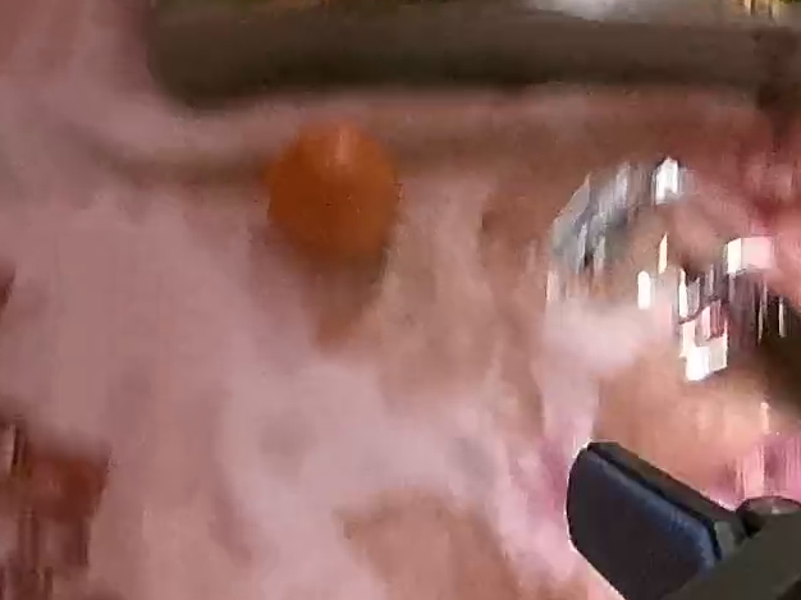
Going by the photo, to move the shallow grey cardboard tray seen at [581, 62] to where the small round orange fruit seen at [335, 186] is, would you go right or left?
left

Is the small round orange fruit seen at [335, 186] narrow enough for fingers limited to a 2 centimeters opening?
no

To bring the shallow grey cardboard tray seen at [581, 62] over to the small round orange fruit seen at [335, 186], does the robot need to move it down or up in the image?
down

